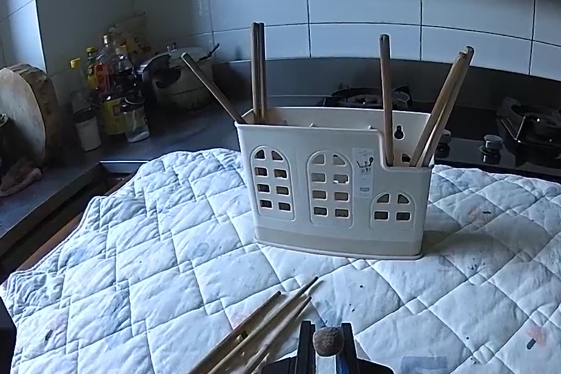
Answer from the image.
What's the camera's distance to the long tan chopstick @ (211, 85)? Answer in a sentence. In camera coordinates, the long tan chopstick @ (211, 85) has a depth of 31.9 centimetres.
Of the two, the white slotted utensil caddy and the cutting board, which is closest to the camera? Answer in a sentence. Comparing the white slotted utensil caddy with the cutting board, the nearer to the camera is the white slotted utensil caddy.
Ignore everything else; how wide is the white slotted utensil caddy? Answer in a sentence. The width of the white slotted utensil caddy is 18.6 centimetres.
